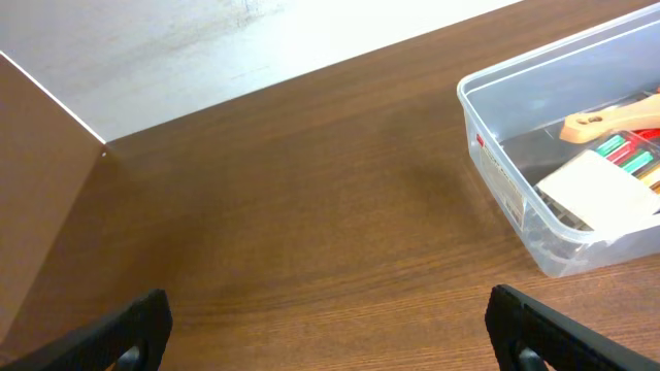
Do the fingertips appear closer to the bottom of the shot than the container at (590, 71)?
Yes.
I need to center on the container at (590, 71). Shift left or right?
Right.
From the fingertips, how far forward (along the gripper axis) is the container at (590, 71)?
~0.276 m.
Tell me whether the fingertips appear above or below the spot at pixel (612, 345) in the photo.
Above.
